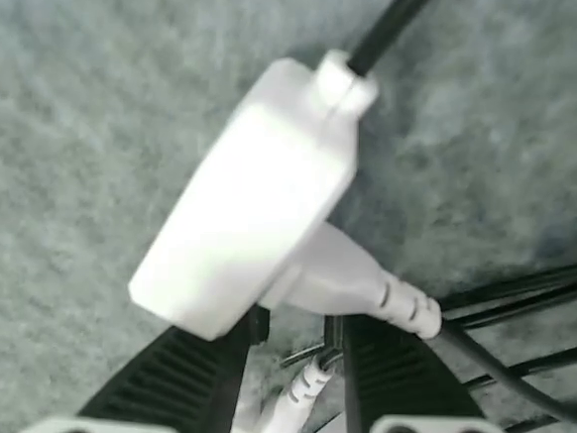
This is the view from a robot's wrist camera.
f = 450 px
the white plug at (360, 280) z-depth ... 9 cm
point (90, 294)/point (56, 11) farther from lens ... point (90, 294)
camera depth of point (349, 62) ... 7 cm
point (562, 281) distance from lens ... 10 cm
point (307, 331) distance from lens ... 12 cm
point (383, 346) z distance from camera ... 10 cm
point (378, 289) observed depth ... 9 cm
